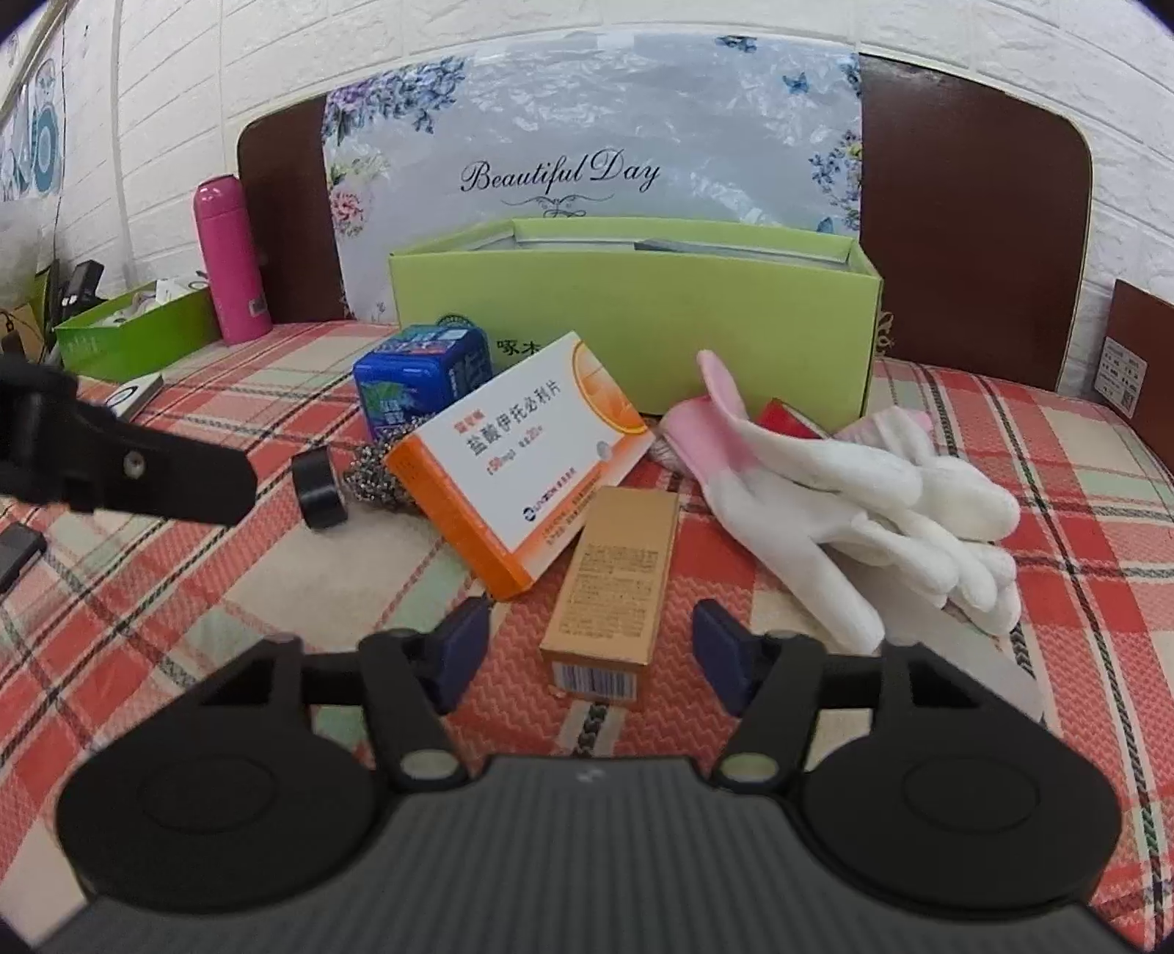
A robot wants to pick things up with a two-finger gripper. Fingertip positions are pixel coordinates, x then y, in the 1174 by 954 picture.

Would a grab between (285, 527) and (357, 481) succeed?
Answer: Yes

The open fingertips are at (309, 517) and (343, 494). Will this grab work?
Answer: No

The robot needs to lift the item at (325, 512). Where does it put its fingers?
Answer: [[283, 516], [363, 489]]

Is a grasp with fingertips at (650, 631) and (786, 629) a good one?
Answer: No

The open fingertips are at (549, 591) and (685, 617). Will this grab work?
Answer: Yes

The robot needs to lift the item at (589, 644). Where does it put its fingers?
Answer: [[544, 589], [695, 608]]

